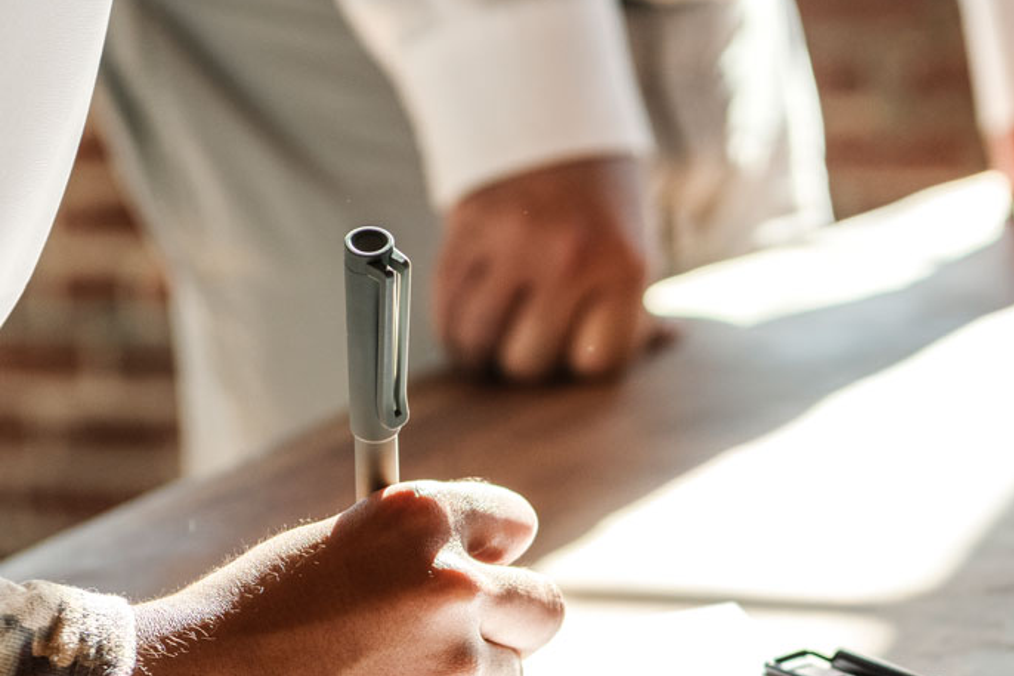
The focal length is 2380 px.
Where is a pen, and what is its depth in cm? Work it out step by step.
Location: (377, 352)
Endpoints: (371, 225), (374, 491)
Size in pixels = sqrt((374 - 371)^2 + (491 - 225)^2) = 266 px
Physical size: about 6.8 cm
Distance = focal length * physical size / size in pixels = 2380 * 6.8 / 266 = 60.8 cm
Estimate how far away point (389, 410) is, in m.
0.62
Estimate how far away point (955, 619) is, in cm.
78.7
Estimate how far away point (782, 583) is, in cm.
83.3
